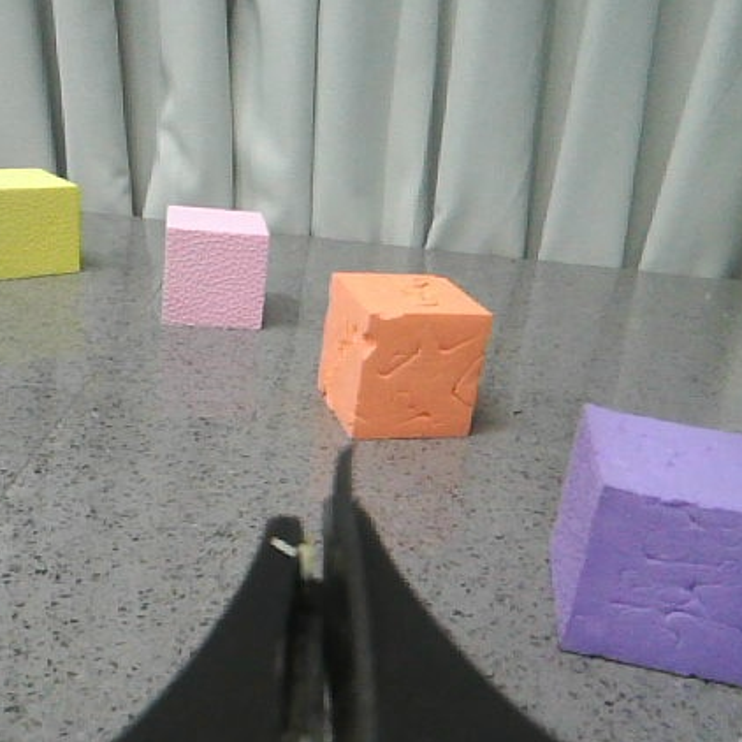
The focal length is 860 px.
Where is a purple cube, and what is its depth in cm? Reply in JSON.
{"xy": [679, 537], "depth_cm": 25.2}
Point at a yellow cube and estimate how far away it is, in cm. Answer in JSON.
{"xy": [14, 213], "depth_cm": 55.4}
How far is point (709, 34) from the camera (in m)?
0.69
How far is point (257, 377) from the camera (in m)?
0.46
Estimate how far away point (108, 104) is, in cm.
74.0
